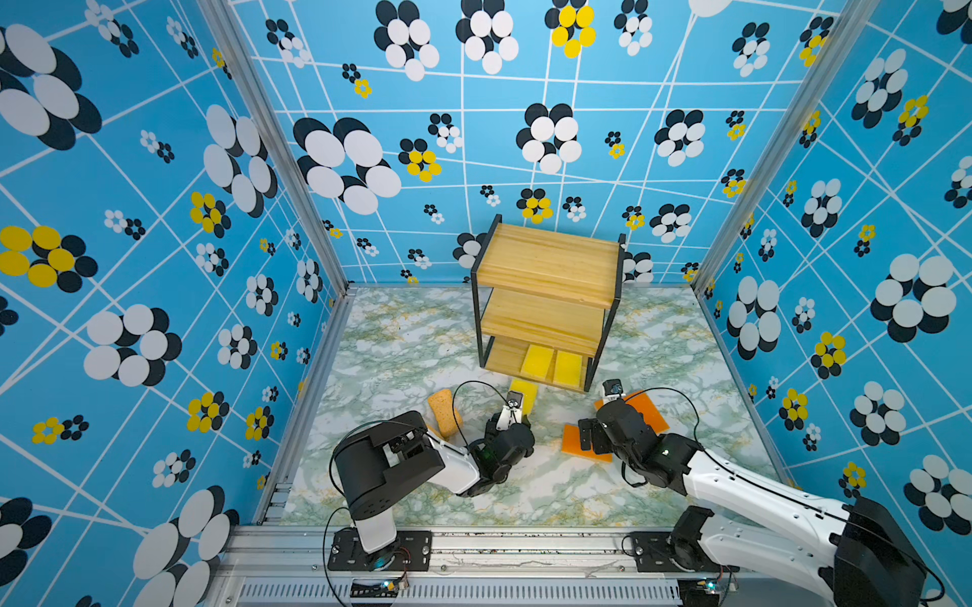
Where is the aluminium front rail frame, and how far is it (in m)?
(473, 566), 0.739 m
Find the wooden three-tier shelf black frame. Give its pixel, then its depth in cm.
(533, 287), 75.5 cm
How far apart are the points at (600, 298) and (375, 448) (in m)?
0.489
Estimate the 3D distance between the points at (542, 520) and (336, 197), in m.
0.965
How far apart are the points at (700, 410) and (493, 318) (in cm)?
58.0
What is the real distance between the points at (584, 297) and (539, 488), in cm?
44.1
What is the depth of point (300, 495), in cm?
82.8
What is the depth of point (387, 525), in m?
0.603
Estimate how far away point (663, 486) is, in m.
0.584
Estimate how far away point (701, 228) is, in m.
1.098
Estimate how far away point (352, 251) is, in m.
1.169
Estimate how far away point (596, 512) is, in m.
0.801
